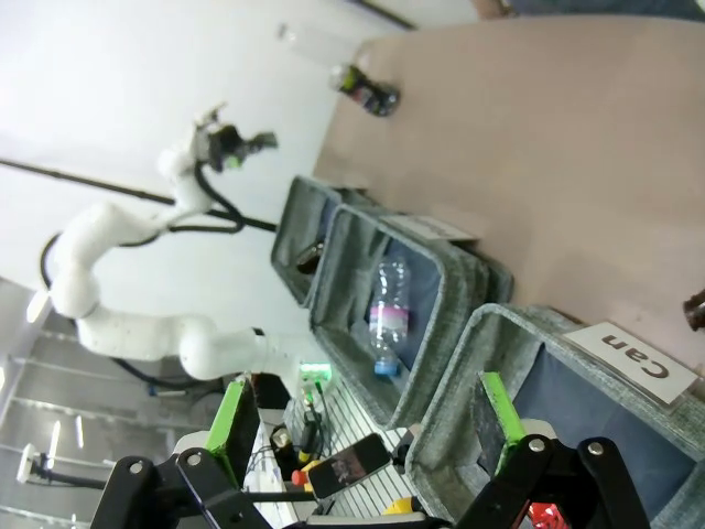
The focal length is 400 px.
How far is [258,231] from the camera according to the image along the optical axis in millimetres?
1580

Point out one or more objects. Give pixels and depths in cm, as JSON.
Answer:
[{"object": "Can basket", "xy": [458, 387], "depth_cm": 38.2}]

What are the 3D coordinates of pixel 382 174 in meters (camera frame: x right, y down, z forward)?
(0.055, -0.182, 0.729)

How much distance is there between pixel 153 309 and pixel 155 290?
0.113 meters

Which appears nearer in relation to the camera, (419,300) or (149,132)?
(419,300)

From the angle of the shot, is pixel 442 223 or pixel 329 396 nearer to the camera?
pixel 442 223

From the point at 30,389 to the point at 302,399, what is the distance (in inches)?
128.66

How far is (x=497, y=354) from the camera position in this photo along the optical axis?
0.382 m

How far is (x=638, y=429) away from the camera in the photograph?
0.259m

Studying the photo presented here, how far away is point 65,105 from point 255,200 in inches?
33.14

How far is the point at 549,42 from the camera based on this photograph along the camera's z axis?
1.356 feet

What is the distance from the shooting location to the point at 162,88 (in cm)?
117.4

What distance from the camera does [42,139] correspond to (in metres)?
1.122

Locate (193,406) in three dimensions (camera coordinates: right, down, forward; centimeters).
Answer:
(-153.8, 128.3, 349.4)

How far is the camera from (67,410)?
9.079ft

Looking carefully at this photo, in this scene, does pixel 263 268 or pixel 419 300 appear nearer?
pixel 419 300

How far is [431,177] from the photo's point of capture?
59.7cm

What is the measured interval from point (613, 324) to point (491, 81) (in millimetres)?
376
